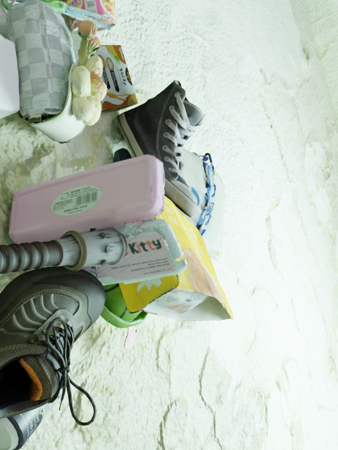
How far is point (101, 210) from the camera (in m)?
0.626
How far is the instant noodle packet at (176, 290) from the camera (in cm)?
78.2
